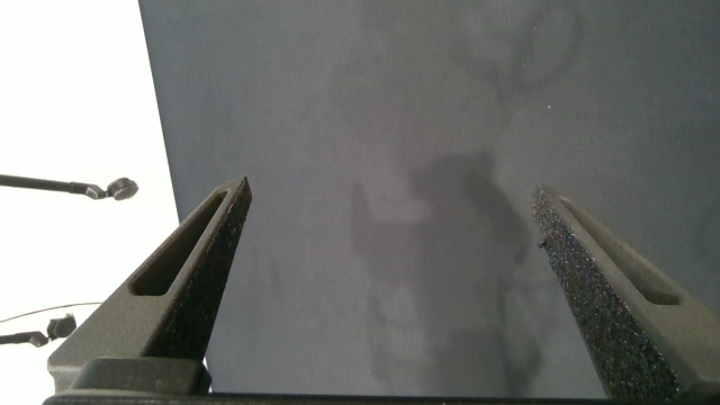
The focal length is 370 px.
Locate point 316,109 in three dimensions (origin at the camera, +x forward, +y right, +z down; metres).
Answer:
(0.292, -0.034, -0.074)

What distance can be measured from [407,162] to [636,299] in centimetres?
21.1

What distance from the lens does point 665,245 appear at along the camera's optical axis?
247mm

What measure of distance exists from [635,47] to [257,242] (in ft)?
1.030

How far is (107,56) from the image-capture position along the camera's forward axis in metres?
0.329

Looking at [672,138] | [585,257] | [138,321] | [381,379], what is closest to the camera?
[138,321]

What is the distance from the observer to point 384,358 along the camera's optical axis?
307mm

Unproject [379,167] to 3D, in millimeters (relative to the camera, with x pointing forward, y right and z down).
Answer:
(287, 16, -27)

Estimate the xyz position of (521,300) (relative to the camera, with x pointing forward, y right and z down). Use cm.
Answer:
(27.4, 12.2, 7.5)

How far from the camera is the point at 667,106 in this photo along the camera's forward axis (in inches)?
9.29

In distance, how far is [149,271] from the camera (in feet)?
0.269

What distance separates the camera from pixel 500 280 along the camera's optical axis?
276 mm

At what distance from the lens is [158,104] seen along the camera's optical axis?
325 millimetres

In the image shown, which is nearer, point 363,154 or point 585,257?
point 585,257

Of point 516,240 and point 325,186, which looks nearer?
point 516,240

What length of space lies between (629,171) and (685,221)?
0.048 m

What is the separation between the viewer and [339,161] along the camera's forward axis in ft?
0.964

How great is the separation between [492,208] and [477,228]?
0.019 m

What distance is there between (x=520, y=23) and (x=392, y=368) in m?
0.282

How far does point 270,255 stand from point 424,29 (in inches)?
8.67

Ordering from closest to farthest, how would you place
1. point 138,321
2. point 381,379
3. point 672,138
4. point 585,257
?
point 138,321 < point 585,257 < point 672,138 < point 381,379

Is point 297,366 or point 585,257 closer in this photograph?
point 585,257

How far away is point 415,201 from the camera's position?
28.4 cm
